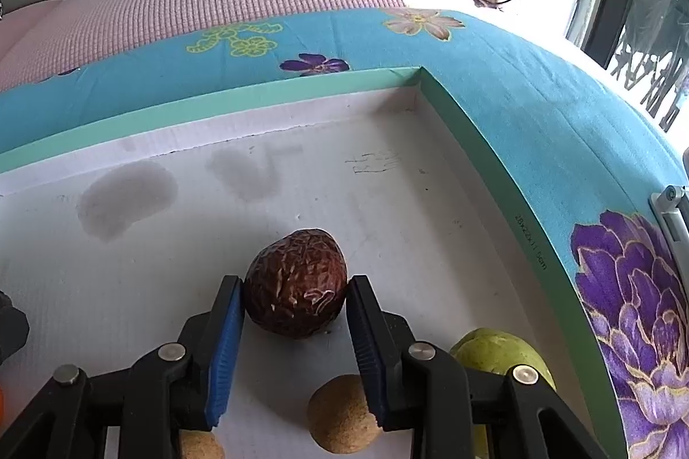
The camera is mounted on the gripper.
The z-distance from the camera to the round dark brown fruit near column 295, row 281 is 4in.
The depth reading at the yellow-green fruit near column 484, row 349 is 3in.
